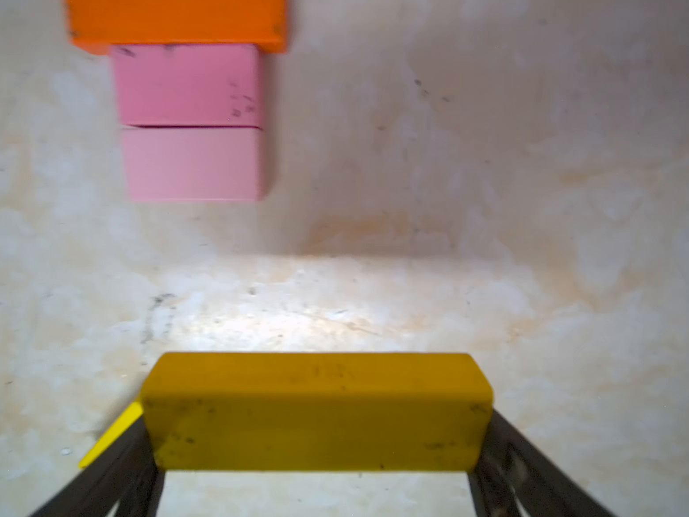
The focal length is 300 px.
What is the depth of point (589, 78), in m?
0.129
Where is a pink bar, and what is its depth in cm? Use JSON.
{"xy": [190, 85], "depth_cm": 12.4}
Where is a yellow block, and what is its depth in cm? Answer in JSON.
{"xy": [237, 411], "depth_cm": 7.6}
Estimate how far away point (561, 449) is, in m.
0.171
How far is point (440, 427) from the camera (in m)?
0.077
